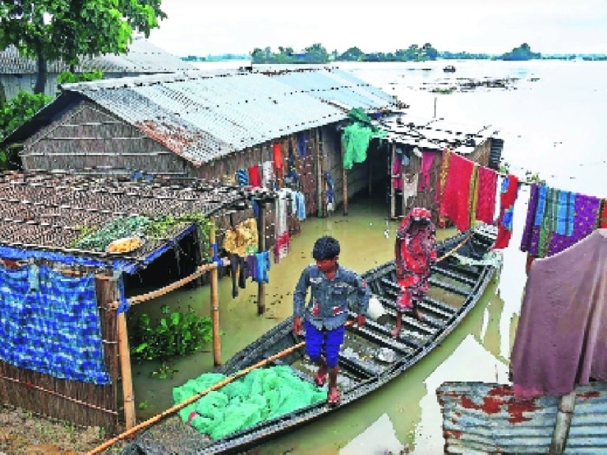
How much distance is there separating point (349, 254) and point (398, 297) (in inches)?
153

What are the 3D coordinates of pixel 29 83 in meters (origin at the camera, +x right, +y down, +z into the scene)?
(-7.51, -3.95, 15.91)

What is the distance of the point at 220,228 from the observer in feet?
29.7

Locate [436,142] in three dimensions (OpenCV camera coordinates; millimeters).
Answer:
(2922, -1865, 12946)

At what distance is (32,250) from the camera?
5.79m

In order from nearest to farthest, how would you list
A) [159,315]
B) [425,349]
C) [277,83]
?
[425,349]
[159,315]
[277,83]

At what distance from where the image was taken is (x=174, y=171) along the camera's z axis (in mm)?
9322

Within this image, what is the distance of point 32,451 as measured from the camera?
17.9ft

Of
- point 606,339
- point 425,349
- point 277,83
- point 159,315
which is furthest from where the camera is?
point 277,83

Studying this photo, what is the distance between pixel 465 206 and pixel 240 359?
15.4 feet

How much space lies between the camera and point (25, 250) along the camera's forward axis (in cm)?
577

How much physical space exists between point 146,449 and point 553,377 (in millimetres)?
3348

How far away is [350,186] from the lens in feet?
49.3

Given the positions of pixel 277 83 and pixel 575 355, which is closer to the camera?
pixel 575 355

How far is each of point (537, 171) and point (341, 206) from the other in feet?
27.0

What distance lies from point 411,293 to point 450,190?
2613 millimetres

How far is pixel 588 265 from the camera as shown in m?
3.65

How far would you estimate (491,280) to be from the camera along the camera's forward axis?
1001 cm

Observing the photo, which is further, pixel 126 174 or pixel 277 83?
pixel 277 83

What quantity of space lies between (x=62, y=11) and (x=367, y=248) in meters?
7.86

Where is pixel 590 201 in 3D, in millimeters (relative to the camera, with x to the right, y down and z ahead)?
(3306, -296, 6828)

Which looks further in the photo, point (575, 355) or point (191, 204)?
point (191, 204)

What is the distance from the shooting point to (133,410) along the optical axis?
18.3ft
